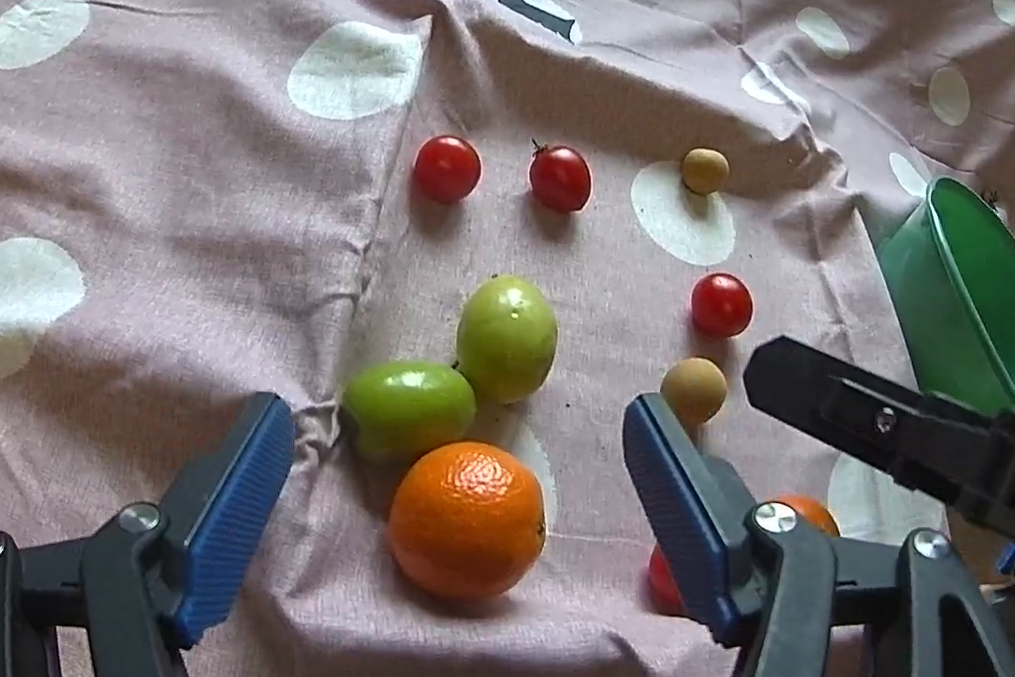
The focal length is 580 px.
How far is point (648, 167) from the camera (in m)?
0.30
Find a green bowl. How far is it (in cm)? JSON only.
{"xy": [951, 257], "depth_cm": 21.1}
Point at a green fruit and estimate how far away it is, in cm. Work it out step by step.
Pixel: (509, 330)
Opposite edges: (494, 400), (519, 277)
Size in pixels = √((519 − 494)² + (400 − 277)²) = 126 px
Physical size ≈ 4.2 cm
Depth = focal length × physical size ÷ size in pixels = 580 × 4.2 ÷ 126 = 19.3 cm
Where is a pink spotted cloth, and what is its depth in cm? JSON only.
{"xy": [119, 198], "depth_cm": 19.8}
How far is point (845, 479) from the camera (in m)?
0.21
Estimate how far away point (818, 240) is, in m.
0.29
